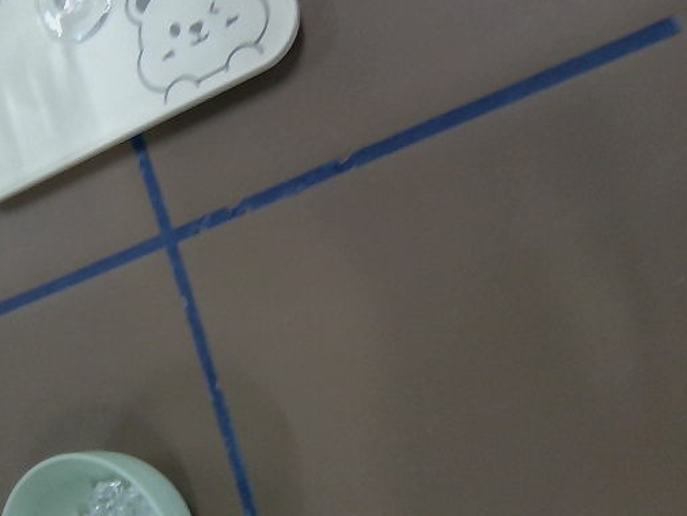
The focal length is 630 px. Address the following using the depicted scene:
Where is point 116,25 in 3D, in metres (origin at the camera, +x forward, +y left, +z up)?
(0.431, 0.161, 0.165)

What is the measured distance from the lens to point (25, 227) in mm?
458

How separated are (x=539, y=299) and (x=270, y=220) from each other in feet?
0.548

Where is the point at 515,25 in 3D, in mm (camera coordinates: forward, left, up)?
(350, -96, 130)

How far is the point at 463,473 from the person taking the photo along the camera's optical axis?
14.26 inches

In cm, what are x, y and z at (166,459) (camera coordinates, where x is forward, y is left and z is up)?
(42.2, 11.9, -13.5)

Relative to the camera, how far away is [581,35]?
13.39 inches

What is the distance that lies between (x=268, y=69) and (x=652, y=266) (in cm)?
25.1

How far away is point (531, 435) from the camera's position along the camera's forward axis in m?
0.351

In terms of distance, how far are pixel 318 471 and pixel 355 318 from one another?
0.097m

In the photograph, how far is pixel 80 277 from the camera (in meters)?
0.443

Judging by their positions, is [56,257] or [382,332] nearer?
[382,332]

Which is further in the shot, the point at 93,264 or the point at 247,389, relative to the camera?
the point at 93,264

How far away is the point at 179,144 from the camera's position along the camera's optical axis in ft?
1.369

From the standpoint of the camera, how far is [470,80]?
358 mm

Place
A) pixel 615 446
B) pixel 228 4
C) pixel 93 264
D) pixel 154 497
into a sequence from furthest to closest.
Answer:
pixel 93 264 > pixel 228 4 > pixel 154 497 > pixel 615 446

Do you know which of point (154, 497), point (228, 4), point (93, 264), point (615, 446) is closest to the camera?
point (615, 446)

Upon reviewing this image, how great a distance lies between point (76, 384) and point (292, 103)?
0.251 metres

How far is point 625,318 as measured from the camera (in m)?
0.336

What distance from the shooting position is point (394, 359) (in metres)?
0.374

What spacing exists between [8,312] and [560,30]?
1.388 feet

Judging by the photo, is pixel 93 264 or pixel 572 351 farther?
pixel 93 264

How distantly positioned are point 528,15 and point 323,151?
0.139 metres
